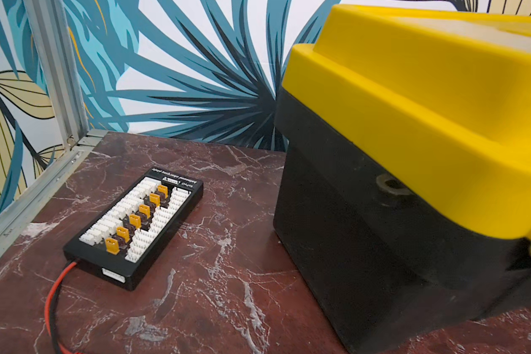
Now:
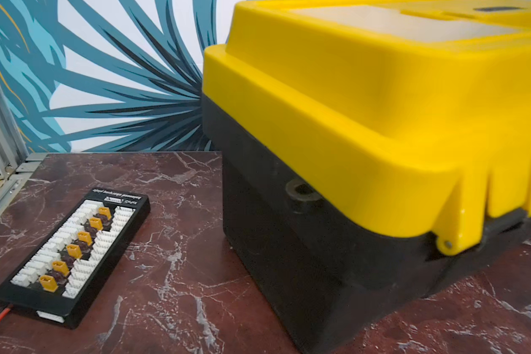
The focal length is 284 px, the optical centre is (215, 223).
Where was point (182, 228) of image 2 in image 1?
[232, 216]
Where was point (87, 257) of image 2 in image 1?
[146, 228]
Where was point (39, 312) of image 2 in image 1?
[104, 270]
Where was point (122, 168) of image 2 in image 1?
[177, 153]
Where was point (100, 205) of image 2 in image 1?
[158, 183]
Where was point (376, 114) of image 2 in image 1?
[486, 119]
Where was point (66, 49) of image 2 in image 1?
[140, 35]
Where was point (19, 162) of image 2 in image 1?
[80, 135]
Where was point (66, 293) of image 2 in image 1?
[127, 257]
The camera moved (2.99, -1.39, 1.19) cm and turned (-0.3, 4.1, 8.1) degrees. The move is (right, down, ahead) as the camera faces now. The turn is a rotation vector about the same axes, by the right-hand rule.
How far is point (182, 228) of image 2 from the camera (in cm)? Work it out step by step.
In image 1: (232, 216)
Lens distortion: small
Corrected for the turn = (232, 216) rotated by (0.3, -4.1, -8.1) degrees = (210, 214)
Disparity in x = 210 − 182 = 28 px
Pixels from centre = 210 − 215 = -5 px
Depth = (focal length × move right − pixels from centre × move ahead) ÷ disparity = (284 × 2.99 − (-5) × 1.19) ÷ 28 = (849.16 − (-5.95)) ÷ 28 = 855.11 ÷ 28 = 30.5 cm
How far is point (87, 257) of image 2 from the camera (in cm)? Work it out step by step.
In image 1: (146, 228)
Lens distortion: small
Corrected for the turn = (146, 228) rotated by (0.3, -4.1, -8.1) degrees = (125, 238)
Disparity in x = 125 − 87 = 38 px
Pixels from centre = 125 − 215 = -90 px
Depth = (focal length × move right − pixels from centre × move ahead) ÷ disparity = (284 × 2.99 − (-90) × 1.19) ÷ 38 = (849.16 − (-107.1)) ÷ 38 = 956.26 ÷ 38 = 25.2 cm
